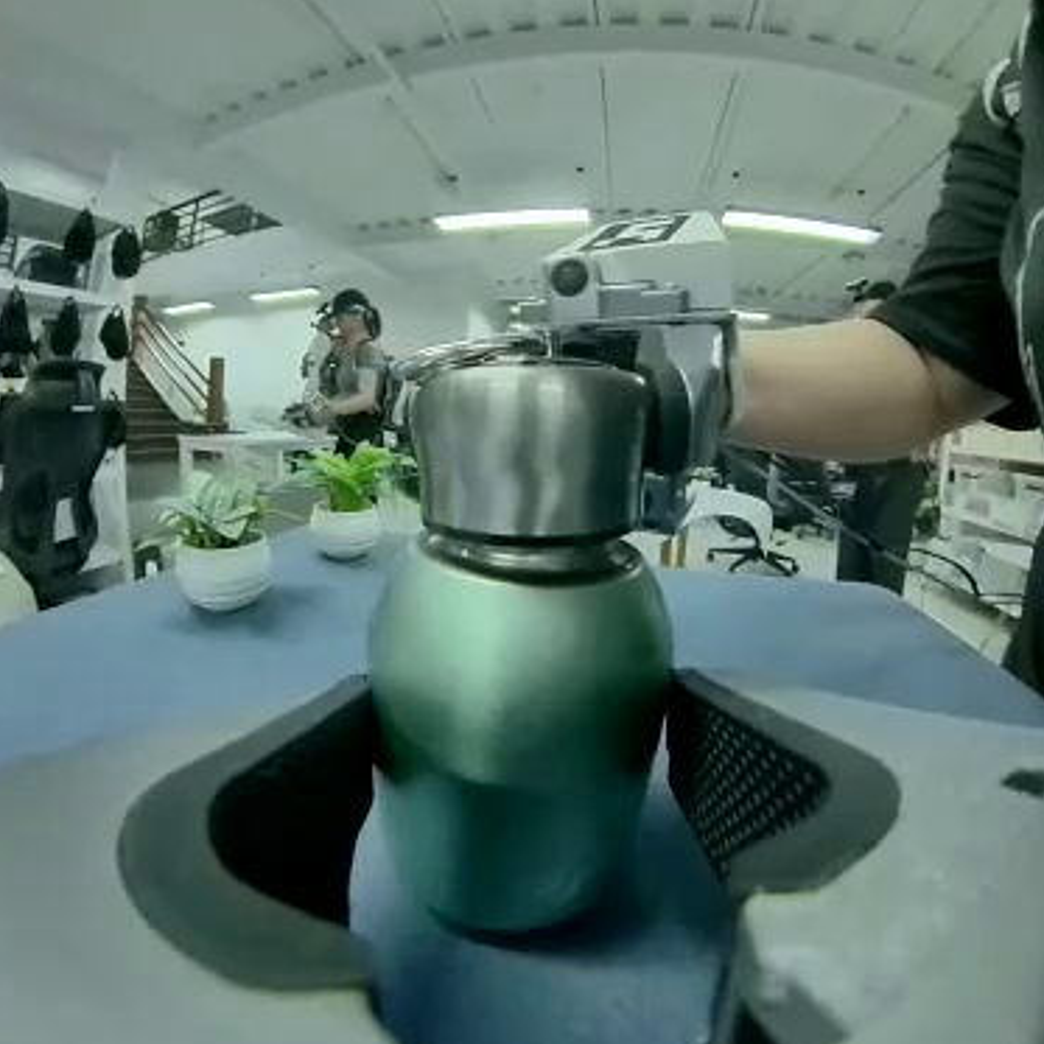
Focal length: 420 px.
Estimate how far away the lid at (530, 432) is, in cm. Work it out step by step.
Actual size: about 3.5 cm
Endpoints: (530, 362), (530, 544)
Size in the image = 544 - 362 = 182 px
Depth = focal length * actual size / size in the image = 420 * 3.5 / 182 = 8.1 cm
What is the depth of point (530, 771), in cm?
7.5
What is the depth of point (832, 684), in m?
0.19
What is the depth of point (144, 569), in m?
0.73
